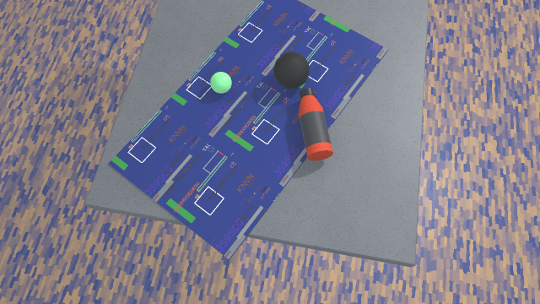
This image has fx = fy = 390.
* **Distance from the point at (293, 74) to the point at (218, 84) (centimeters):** 13.7 centimetres
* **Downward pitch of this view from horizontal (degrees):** 68 degrees
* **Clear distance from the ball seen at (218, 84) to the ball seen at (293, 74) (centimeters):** 8.1 centimetres
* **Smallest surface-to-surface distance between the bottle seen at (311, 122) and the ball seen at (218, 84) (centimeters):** 12.8 centimetres
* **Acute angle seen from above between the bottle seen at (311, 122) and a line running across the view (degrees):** 81 degrees
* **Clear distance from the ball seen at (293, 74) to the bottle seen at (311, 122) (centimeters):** 1.2 centimetres
